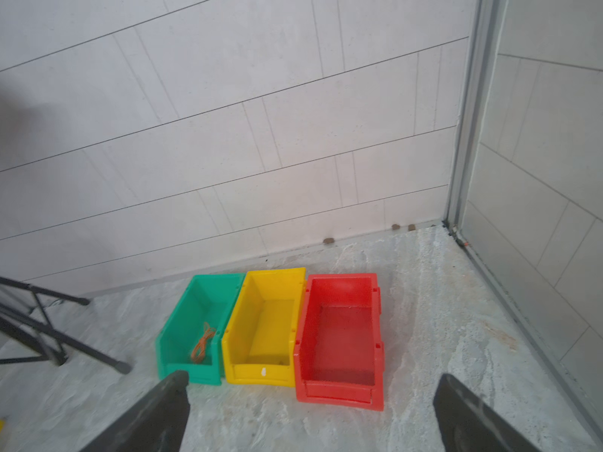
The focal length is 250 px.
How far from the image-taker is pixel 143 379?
18.78 inches

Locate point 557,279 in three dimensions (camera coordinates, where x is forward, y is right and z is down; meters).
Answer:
(0.317, 0.335, 0.065)

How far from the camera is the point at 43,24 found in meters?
0.395

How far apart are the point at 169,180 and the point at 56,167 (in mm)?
210

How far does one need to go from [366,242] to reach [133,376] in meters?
0.548

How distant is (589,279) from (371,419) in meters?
0.309

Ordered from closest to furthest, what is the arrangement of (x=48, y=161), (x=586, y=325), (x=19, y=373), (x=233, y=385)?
(x=586, y=325) → (x=233, y=385) → (x=48, y=161) → (x=19, y=373)

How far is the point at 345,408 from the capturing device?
35.8 cm

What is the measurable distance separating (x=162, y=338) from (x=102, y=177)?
32.8cm

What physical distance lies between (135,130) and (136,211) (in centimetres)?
17.7

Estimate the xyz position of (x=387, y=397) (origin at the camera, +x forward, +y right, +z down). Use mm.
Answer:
(354, 126, 234)

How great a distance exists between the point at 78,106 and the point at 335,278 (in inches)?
20.59

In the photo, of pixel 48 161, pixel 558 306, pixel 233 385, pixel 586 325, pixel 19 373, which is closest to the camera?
pixel 586 325

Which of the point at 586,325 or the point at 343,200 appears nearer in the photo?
the point at 586,325

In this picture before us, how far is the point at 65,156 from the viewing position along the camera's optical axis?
50.5 centimetres

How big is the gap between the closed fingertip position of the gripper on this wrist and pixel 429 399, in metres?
0.351

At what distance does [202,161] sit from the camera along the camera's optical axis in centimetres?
52.2

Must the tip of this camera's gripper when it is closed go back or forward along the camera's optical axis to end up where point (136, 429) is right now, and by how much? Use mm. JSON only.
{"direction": "back", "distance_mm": 29}

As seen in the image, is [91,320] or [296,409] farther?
[91,320]

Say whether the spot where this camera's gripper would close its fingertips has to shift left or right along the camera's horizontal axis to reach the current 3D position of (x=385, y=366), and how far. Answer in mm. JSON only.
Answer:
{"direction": "right", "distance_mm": 130}

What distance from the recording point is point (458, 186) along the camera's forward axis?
0.518 metres

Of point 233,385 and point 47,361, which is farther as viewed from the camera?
point 47,361

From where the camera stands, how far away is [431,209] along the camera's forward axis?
0.603 metres

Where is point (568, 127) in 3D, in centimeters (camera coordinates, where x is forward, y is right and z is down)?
(27.8, 29.7, -10.2)

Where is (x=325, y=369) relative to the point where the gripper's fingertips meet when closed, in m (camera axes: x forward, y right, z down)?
(0.308, 0.035, 0.163)

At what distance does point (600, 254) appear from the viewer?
259mm

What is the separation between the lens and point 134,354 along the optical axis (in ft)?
1.721
